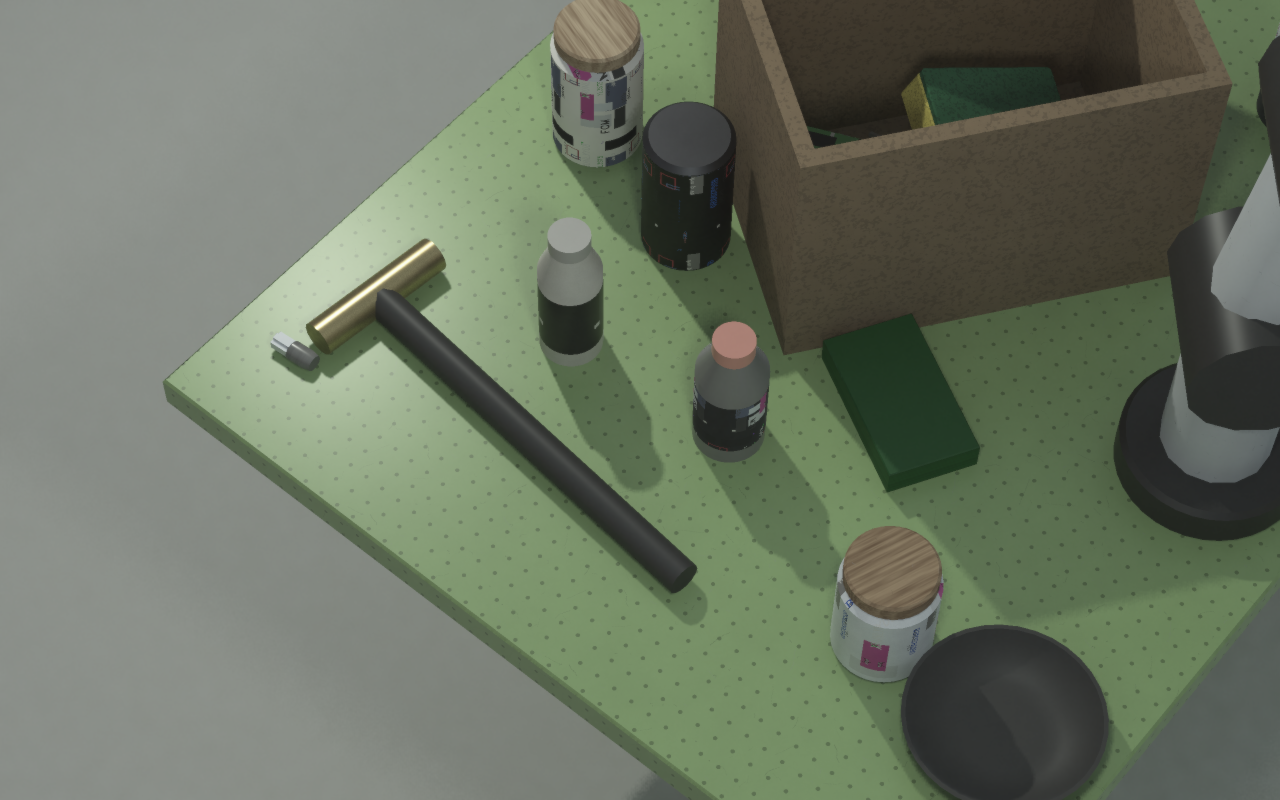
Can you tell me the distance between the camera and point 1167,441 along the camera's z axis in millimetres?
2008

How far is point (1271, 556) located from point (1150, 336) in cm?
19.4

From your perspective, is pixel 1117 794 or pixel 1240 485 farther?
pixel 1117 794

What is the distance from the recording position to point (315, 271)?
7.004ft

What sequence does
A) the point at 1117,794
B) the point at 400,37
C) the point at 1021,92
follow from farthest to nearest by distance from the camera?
the point at 400,37 > the point at 1117,794 > the point at 1021,92

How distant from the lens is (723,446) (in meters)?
2.03

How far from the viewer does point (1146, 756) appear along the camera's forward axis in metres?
2.61

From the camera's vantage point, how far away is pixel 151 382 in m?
2.82

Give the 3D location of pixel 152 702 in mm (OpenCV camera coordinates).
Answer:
(-438, 272, 2631)

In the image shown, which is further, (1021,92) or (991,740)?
(1021,92)

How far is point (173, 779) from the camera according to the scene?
8.498ft

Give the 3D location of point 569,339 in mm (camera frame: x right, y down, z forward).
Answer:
(-50, -43, 2063)

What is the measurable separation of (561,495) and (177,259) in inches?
38.37

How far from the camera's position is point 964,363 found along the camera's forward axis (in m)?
2.10

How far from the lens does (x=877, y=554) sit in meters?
1.89

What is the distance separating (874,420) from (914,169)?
0.633 ft

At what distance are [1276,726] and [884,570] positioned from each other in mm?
868
